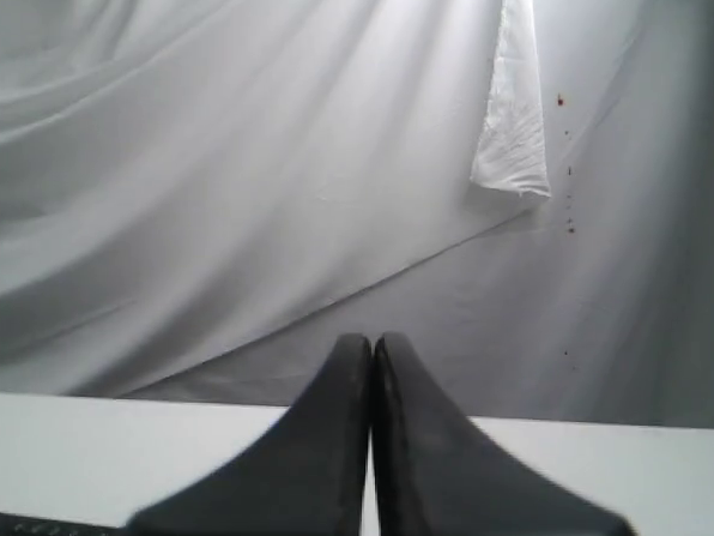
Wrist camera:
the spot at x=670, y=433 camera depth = 66.8 centimeters.
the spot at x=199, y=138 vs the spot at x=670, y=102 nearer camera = The spot at x=670, y=102.
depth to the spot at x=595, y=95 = 109.9 centimeters.
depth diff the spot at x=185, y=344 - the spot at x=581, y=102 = 28.3 centimeters.
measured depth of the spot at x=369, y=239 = 124.6 centimeters.
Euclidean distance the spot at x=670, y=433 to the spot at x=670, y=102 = 68.1 centimeters.
